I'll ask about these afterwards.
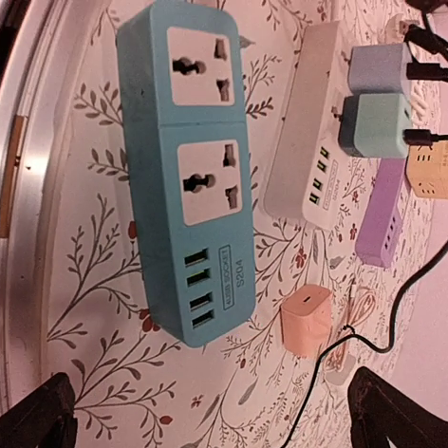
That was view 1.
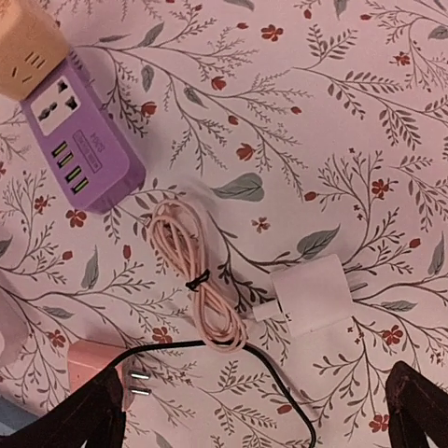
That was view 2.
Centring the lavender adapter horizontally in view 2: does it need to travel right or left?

right

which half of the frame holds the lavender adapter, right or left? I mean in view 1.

right

